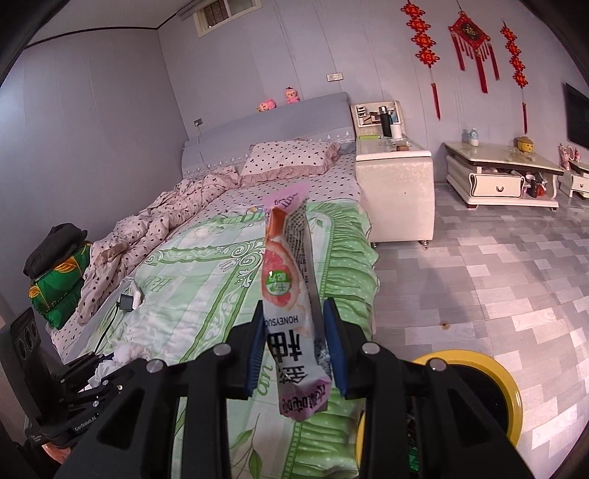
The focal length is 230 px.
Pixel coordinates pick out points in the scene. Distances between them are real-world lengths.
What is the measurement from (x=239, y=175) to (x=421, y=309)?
5.693 ft

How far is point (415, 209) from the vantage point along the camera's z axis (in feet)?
3.857

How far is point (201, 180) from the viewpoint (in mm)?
1840

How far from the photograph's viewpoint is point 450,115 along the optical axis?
61.60 inches

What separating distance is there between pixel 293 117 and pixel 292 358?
7.238ft

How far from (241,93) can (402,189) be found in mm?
2048

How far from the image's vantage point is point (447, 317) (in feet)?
2.803

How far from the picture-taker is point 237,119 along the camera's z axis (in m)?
2.136

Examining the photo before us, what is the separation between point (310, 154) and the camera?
5.237 feet

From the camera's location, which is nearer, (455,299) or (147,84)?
(455,299)

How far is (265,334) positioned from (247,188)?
1.734 metres

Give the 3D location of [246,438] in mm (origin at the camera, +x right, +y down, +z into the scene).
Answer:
(-79, 303, 268)

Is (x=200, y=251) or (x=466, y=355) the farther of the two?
(x=200, y=251)

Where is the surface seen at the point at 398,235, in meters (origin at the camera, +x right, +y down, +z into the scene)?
(0.651, -0.101, 1.320)

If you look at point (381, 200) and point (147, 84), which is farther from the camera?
point (147, 84)

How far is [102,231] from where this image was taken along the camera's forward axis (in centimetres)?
147.2

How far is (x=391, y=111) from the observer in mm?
1568
